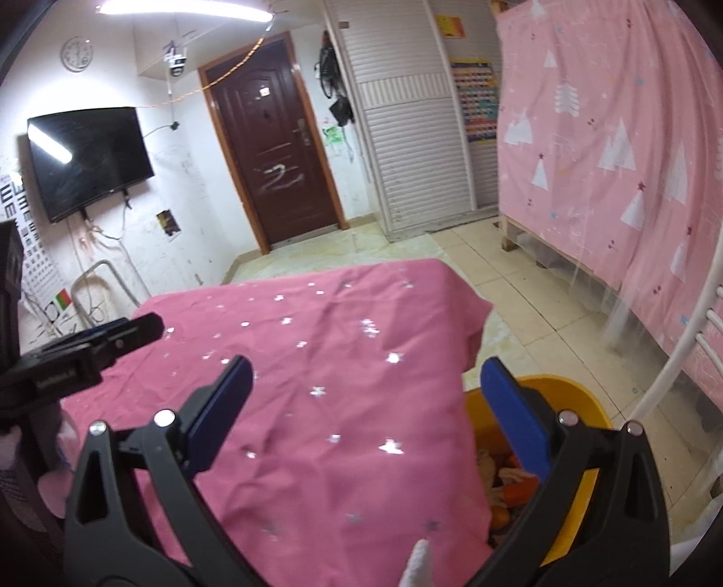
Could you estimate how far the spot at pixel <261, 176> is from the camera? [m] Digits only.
2.34

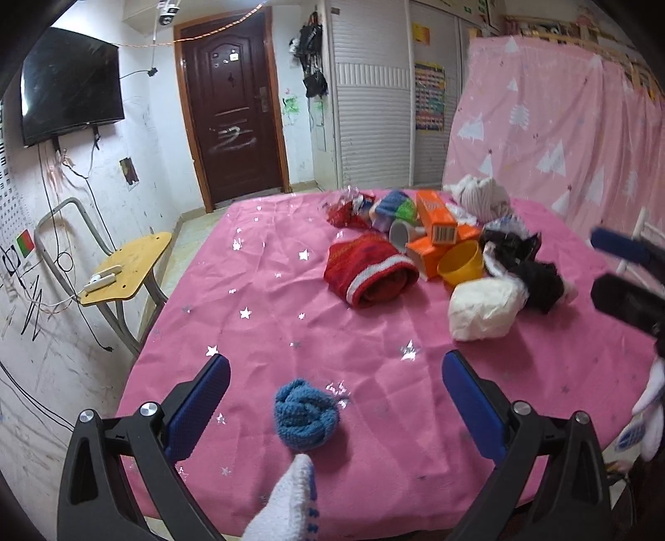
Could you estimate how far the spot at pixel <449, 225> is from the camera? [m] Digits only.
0.20

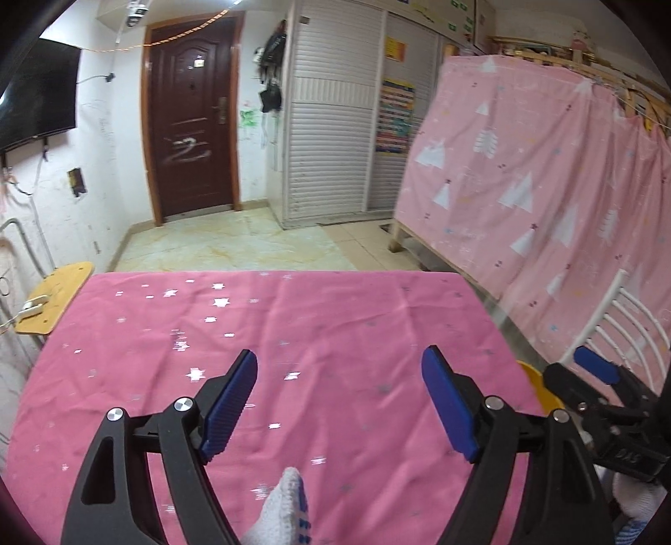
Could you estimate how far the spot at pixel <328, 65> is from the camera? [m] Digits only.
1.43

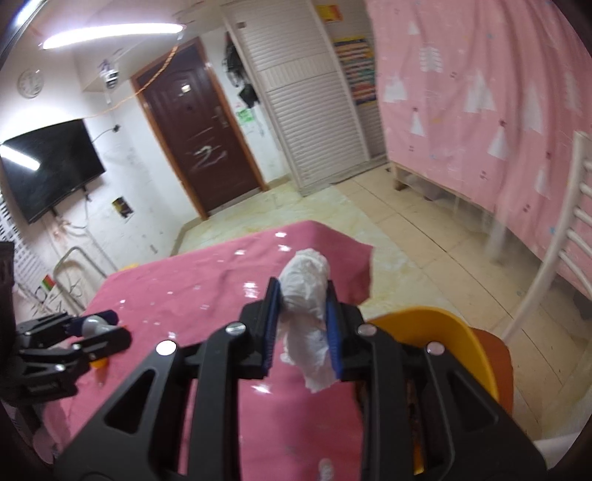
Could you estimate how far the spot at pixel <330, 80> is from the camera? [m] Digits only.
1.65

